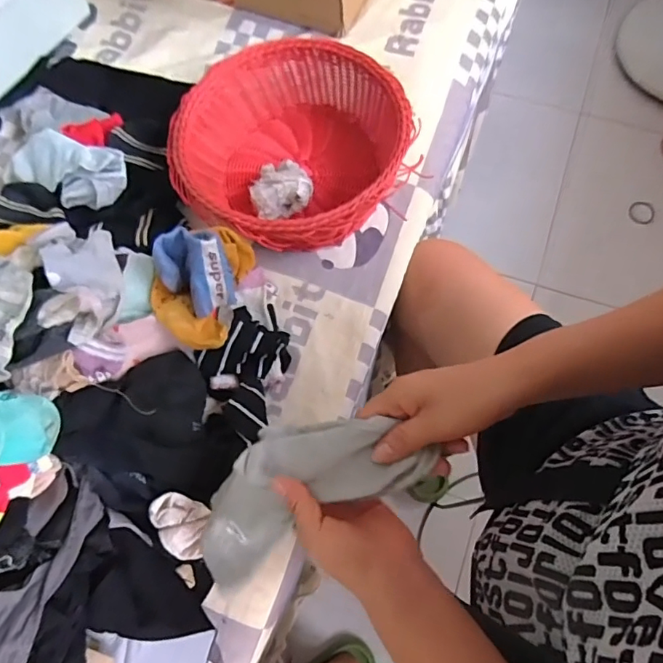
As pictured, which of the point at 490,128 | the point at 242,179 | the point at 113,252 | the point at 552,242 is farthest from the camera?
the point at 490,128

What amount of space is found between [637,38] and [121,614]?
65.27 inches

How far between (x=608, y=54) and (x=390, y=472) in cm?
142.4

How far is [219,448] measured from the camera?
20.07 inches

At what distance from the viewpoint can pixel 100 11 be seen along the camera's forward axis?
0.823 meters

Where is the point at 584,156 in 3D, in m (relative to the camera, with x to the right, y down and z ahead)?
(0.614, -0.418, 1.272)

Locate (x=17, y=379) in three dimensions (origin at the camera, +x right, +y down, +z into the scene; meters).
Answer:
(-0.292, 0.046, 0.465)

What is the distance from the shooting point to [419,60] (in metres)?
0.755

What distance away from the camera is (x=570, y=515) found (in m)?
0.364

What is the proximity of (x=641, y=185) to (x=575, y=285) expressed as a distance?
303 mm

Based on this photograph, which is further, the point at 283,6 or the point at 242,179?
the point at 283,6

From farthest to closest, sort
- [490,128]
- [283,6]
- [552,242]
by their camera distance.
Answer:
[490,128]
[552,242]
[283,6]

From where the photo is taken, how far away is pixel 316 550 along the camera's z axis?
14.02 inches

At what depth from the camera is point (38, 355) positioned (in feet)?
1.465

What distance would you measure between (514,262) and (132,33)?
3.264ft

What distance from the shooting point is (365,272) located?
649 mm

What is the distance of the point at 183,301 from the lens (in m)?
0.536

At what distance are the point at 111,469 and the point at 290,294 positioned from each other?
11.32 inches

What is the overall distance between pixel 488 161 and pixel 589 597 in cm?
119.2

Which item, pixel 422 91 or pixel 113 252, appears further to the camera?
pixel 422 91

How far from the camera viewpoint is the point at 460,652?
12.49 inches

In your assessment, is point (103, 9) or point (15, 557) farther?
point (103, 9)

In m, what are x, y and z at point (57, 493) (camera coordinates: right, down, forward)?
(-0.253, 0.151, 0.454)
